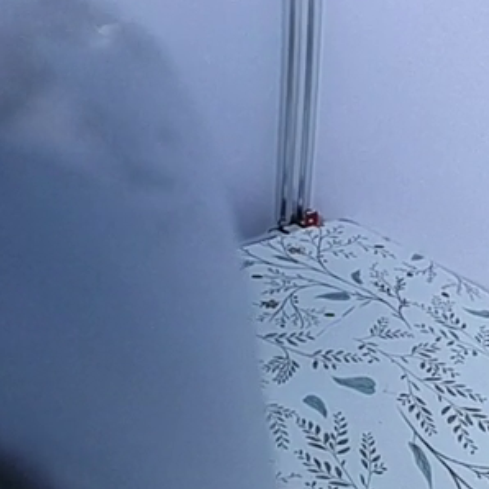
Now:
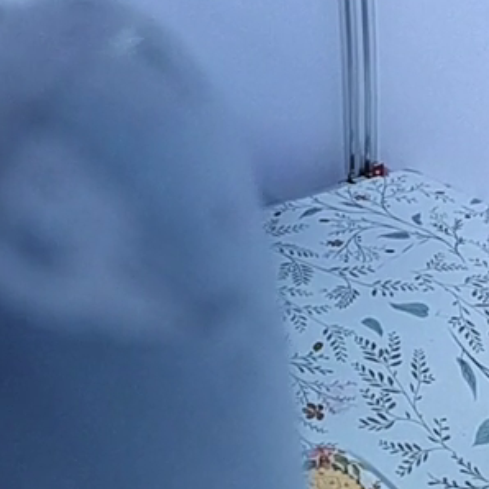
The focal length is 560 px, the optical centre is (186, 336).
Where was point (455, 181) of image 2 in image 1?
[394, 233]
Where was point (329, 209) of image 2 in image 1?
[261, 263]
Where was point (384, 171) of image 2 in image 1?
[318, 220]
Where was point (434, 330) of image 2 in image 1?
[382, 410]
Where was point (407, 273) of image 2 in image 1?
[350, 341]
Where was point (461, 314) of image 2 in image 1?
[411, 390]
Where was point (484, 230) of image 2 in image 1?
[428, 291]
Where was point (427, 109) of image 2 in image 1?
[369, 157]
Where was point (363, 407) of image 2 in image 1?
out of view
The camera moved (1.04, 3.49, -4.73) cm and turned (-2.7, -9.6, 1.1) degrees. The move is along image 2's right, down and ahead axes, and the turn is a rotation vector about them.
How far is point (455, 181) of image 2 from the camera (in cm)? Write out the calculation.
Match in image 1: (394, 233)
Lens distortion: too large to triangulate
Depth ≈ 56.2 cm
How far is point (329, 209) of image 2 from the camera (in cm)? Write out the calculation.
Match in image 1: (261, 263)
Lens distortion: too large to triangulate
Depth ≈ 55.6 cm
